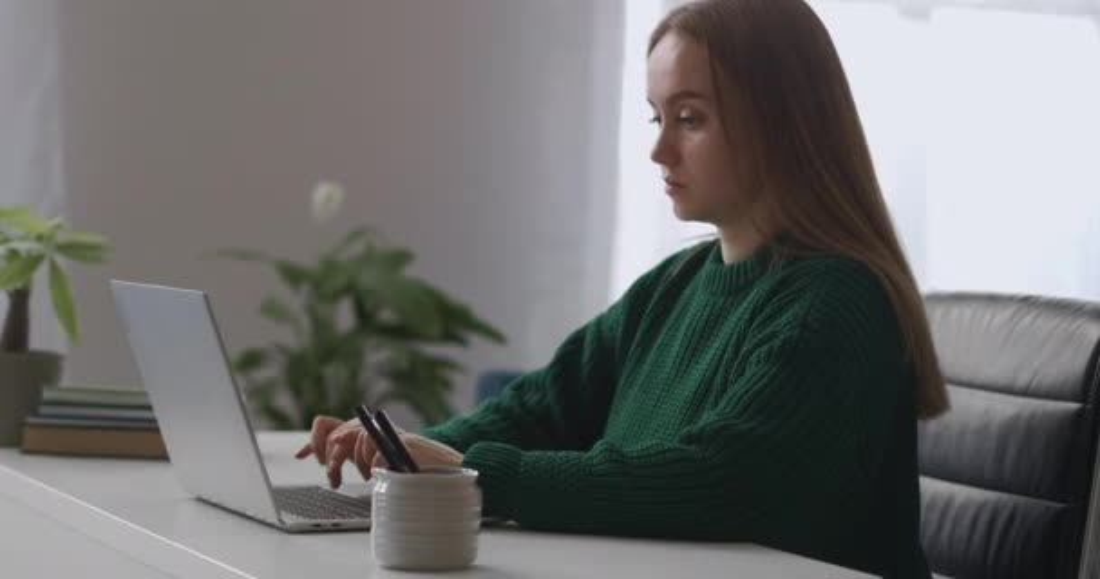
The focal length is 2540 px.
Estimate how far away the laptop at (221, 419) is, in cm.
286.3
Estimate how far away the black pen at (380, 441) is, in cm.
255.9
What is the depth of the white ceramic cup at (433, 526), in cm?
248.2
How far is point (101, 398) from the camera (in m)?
3.51
